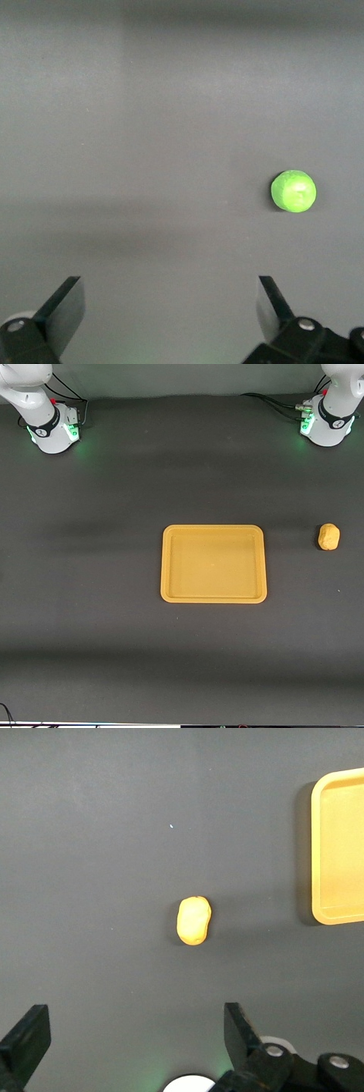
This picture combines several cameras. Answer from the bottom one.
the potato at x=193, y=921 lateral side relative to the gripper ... right
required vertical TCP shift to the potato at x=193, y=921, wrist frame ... 1 centimetre up
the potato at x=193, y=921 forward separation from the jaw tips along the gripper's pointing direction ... 37 centimetres
